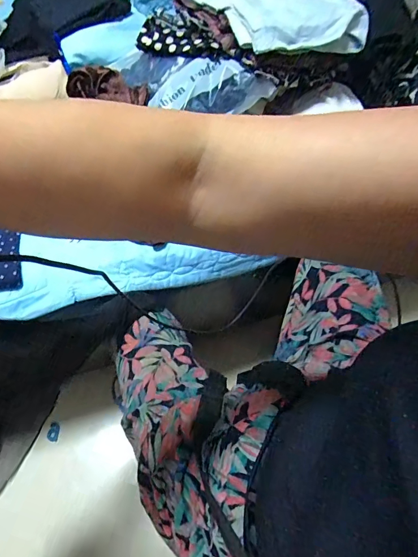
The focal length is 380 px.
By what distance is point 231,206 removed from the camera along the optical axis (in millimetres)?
229

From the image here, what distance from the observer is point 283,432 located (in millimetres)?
376

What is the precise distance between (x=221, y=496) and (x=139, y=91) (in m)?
0.679

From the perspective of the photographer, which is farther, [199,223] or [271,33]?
[271,33]

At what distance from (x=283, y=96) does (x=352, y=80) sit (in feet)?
0.502

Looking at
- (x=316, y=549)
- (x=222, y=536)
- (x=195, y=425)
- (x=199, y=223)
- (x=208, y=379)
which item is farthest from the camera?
(x=208, y=379)

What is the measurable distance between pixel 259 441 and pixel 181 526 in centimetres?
15.3

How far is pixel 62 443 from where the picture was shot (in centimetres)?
96.7

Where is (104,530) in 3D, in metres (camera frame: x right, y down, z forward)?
(-0.280, 0.663, 0.930)

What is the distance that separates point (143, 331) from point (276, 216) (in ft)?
1.344

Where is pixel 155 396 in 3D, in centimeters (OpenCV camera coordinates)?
(-8.0, 16.9, 51.8)

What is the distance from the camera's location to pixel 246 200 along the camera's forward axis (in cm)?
22.6

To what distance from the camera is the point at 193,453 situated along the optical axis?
1.493 ft

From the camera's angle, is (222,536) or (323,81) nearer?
(222,536)

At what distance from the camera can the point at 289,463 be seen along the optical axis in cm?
34.5

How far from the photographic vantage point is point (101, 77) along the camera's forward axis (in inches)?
29.30

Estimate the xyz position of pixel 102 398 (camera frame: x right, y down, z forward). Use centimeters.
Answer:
(-31.7, 35.3, 104.7)

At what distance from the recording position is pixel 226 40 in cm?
65.6

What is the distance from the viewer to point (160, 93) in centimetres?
70.7

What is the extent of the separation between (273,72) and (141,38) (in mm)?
301

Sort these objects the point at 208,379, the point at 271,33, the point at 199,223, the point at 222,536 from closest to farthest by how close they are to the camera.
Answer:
the point at 199,223
the point at 222,536
the point at 208,379
the point at 271,33

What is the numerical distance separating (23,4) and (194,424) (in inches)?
53.97
